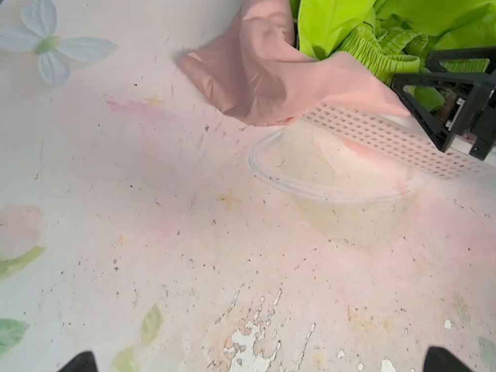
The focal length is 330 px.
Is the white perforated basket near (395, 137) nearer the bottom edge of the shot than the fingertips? No.
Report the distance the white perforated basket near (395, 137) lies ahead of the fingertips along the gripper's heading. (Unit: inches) 12.2 inches.
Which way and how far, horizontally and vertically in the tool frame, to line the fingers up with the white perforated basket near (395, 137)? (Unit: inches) 6.6 inches to the right, 2.3 inches down.
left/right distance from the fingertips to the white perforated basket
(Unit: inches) 6.6 inches to the right.
